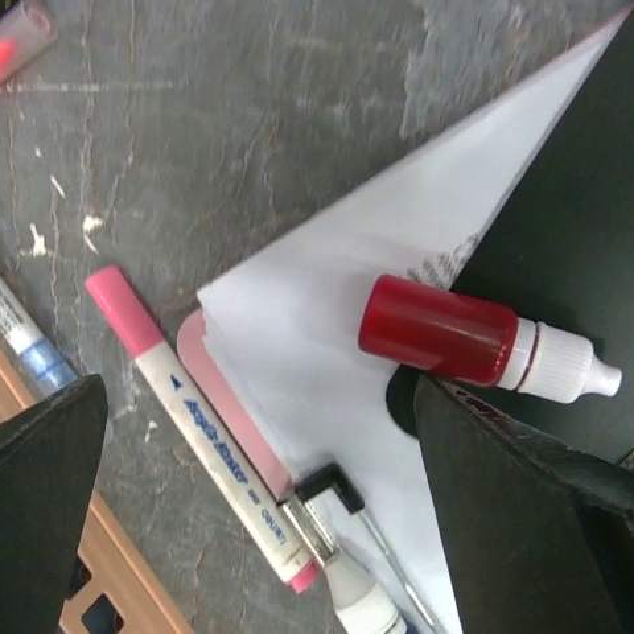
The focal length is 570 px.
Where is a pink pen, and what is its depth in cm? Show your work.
Pixel: (222, 458)
Endpoints: (97, 273), (308, 584)
Size in the image = √((308 − 97)² + (584 − 273)²) = 376 px
Real size ≈ 12.1 cm
Distance = focal length × real size / size in the image = 570 × 12.1 / 376 = 18.3 cm
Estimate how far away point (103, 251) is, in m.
0.19
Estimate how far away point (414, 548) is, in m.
0.17
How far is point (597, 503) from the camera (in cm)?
7.0
